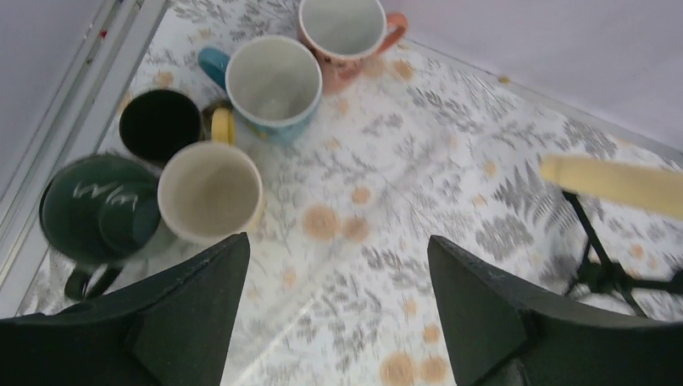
**is the pink cup at pixel 341,24 further away than 30cm from cam
[A] No
[B] Yes**
[B] Yes

**Depth reading at the light blue cup at pixel 274,79?
[A] 58.3cm
[B] 36.1cm**
[B] 36.1cm

**Let me know the depth of the dark green cup at pixel 96,211.
[A] 68.1cm
[B] 34.0cm**
[B] 34.0cm

**For this image, is the black cup at pixel 159,126 less than 50cm away from the camera?
[A] Yes
[B] No**
[A] Yes

**What's the straight distance from the pink cup at pixel 341,24 over to the black cup at pixel 159,126?
[A] 5.5cm
[B] 2.9cm
[C] 10.6cm
[D] 20.2cm**
[D] 20.2cm

